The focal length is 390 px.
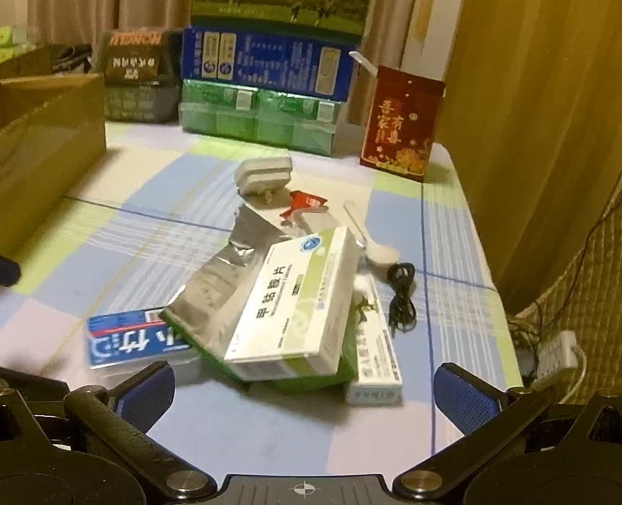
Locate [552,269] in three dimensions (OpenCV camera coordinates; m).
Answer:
(0.645, 0.039, 0.930)

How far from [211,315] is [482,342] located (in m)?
0.25

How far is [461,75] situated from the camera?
0.71 meters

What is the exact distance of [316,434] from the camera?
258mm

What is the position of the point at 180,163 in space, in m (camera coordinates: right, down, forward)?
(-0.193, -0.134, 0.565)

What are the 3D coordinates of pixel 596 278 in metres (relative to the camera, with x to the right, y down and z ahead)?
(0.619, 0.049, 0.706)

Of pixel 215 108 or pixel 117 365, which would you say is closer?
pixel 117 365

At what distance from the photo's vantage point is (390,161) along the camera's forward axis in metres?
0.61

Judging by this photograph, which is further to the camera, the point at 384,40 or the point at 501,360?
the point at 384,40

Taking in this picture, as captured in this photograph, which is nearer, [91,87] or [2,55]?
[91,87]

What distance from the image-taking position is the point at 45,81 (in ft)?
1.57

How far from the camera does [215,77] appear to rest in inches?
23.63

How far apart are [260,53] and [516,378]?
0.56 meters

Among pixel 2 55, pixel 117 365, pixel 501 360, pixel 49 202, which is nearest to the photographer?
pixel 117 365

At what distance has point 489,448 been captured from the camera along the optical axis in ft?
0.21

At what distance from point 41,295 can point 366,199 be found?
1.375ft

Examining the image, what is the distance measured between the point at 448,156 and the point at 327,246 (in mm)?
553

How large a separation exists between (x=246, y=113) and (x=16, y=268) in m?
0.48

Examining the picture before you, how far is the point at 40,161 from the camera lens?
38.0 cm

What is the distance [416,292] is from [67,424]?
0.37m

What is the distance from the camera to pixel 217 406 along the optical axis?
10.36 inches

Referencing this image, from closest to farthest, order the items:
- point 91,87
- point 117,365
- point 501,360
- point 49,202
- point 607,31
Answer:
point 117,365
point 501,360
point 49,202
point 91,87
point 607,31

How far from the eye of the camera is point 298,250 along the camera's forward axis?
1.043 ft
